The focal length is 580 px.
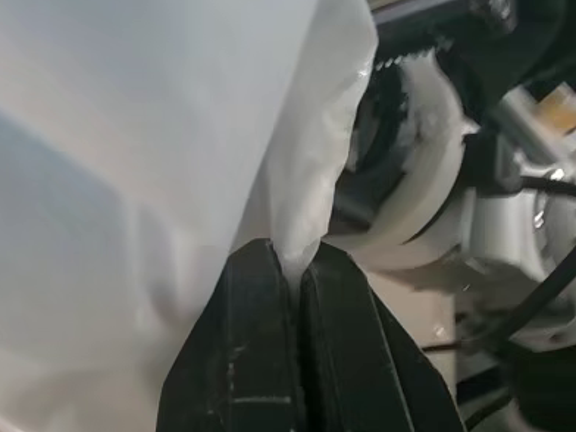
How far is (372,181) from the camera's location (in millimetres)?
167

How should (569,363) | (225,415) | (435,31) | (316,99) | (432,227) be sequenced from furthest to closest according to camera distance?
(569,363) → (432,227) → (435,31) → (316,99) → (225,415)

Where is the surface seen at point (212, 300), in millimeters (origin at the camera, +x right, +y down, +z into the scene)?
(-10, 11, 73)

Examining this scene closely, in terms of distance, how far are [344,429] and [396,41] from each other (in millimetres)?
97

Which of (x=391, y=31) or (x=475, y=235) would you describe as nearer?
(x=391, y=31)

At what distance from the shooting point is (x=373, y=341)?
6.8 cm

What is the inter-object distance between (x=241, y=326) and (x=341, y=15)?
0.179ft

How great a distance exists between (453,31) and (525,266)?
9.8cm

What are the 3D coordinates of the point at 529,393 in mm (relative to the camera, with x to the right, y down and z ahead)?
(102, 76, 255)

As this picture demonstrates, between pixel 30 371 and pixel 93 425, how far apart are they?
0.014 m

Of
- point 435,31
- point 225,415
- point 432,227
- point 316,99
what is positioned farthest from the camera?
point 432,227

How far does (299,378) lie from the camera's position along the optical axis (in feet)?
0.209

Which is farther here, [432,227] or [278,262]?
[432,227]

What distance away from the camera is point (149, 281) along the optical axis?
0.079 meters

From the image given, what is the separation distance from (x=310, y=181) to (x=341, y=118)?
1.2 centimetres

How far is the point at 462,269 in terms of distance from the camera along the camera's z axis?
19.4 centimetres

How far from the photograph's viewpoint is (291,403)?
0.060 metres

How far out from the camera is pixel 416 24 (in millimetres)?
126

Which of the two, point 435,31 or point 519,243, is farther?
point 519,243

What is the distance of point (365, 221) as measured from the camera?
173 mm

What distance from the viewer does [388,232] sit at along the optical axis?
17.4cm

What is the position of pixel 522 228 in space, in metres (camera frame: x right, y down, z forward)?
(0.075, 0.004, 0.195)
